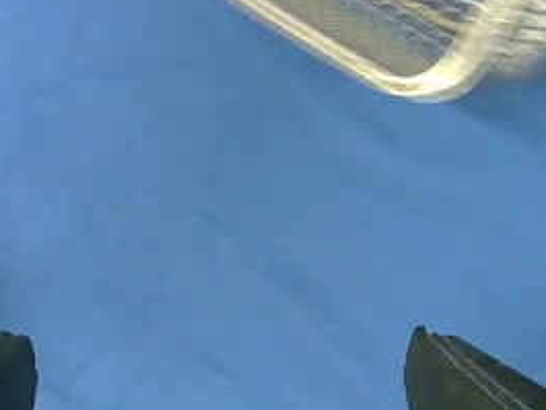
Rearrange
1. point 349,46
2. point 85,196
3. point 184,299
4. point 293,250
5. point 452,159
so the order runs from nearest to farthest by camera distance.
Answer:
point 349,46 → point 452,159 → point 293,250 → point 184,299 → point 85,196

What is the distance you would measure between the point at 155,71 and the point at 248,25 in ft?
0.228

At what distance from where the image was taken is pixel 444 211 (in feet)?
1.090

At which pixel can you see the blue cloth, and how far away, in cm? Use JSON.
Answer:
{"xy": [248, 260], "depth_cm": 40.3}

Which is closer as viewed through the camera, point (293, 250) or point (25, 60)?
point (293, 250)

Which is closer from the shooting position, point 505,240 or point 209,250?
point 505,240

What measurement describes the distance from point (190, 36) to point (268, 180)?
0.091 metres

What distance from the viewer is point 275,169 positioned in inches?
15.32

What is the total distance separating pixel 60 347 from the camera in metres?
0.513

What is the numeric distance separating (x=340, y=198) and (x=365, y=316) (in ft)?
0.174

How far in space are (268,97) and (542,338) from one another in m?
0.165

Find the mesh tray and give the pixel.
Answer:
(441, 62)

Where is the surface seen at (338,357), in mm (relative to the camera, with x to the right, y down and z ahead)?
(30, 70, 370)

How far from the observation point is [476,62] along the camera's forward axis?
0.250 m

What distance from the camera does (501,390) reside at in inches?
4.25

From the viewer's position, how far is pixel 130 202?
46.0 cm

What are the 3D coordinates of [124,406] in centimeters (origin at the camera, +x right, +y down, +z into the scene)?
(-8.8, 12.0, 47.4)

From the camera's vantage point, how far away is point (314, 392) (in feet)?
1.247

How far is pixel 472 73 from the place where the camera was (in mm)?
253
